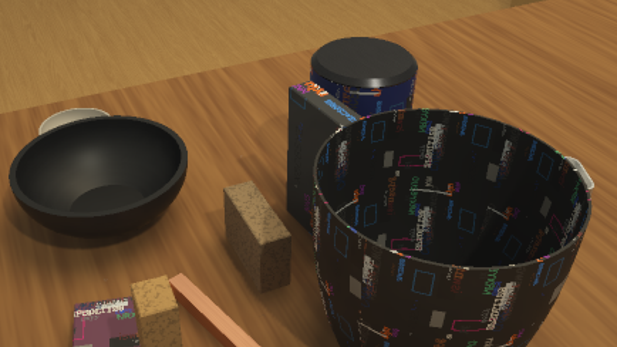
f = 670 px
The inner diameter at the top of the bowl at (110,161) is 5 inches.
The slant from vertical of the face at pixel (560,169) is 1 degree.
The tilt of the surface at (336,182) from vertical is 3 degrees.
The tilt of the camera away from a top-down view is 54 degrees.
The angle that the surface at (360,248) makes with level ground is 90 degrees.
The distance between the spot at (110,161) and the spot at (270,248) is 7 inches.
